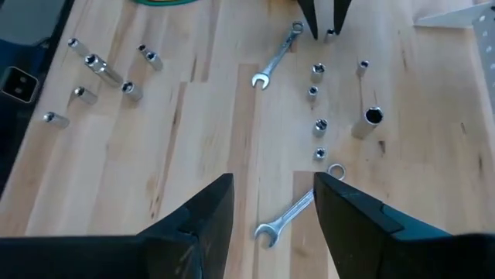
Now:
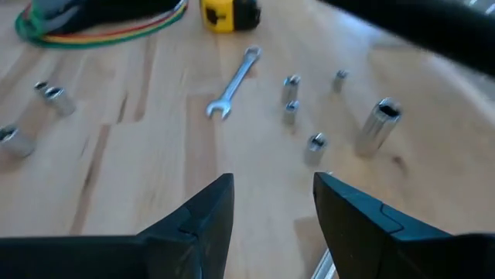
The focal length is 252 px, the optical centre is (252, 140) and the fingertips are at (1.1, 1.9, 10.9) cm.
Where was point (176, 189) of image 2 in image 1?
[226, 138]
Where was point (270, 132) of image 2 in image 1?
[295, 106]
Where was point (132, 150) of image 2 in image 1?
[200, 105]
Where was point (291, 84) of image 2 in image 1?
[318, 70]
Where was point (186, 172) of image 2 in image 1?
[233, 126]
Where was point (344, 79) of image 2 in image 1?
[366, 67]
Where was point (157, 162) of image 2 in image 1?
[215, 116]
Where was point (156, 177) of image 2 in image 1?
[214, 127]
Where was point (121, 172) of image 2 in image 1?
[193, 120]
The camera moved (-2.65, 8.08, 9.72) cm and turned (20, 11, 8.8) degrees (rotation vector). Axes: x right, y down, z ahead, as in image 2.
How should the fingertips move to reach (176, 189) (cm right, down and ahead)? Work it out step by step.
In image 1: (226, 138)
Lens distortion: small
Without the rotation = (226, 138) rotated by (-20, -11, -8.8) degrees = (179, 240)
Disparity in y = 240 − 189 = 51 px
Pixels from centre = 240 − 140 = 100 px
Depth = (focal length × move down − pixels from centre × move ahead) ÷ disparity = (252 × 8.08 − 100 × 9.72) ÷ 51 = (2036.16 − 972) ÷ 51 = 1064.16 ÷ 51 = 20.9 cm
Right of the camera = (x − centre x) × depth ÷ focal length = (176 − 252) × 20.9 ÷ 252 = -6.3 cm
Down from the camera = (y − centre y) × depth ÷ focal length = (189 − 140) × 20.9 ÷ 252 = 4.1 cm
From the fingertips = (right, down, depth) − fingertips = (-6.3, 4.1, 20.9) − (1.1, 1.9, 10.9) = (-7.4, 2.2, 10.0) cm
Would the fingertips close on that exact spot? no
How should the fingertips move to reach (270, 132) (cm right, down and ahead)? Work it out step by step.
In image 1: (295, 106)
Lens distortion: small
Without the rotation = (295, 106) rotated by (-20, -11, -8.8) degrees = (247, 192)
Disparity in y = 192 − 132 = 60 px
Pixels from centre = 192 − 140 = 52 px
Depth = (focal length × move down − pixels from centre × move ahead) ÷ disparity = (252 × 8.08 − 52 × 9.72) ÷ 60 = (2036.16 − 505.44) ÷ 60 = 1530.72 ÷ 60 = 25.5 cm
Right of the camera = (x − centre x) × depth ÷ focal length = (270 − 252) × 25.5 ÷ 252 = 1.8 cm
Down from the camera = (y − centre y) × depth ÷ focal length = (132 − 140) × 25.5 ÷ 252 = -0.8 cm
From the fingertips = (right, down, depth) − fingertips = (1.8, -0.8, 25.5) − (1.1, 1.9, 10.9) = (0.7, -2.7, 14.6) cm
Would the fingertips close on that exact spot? no
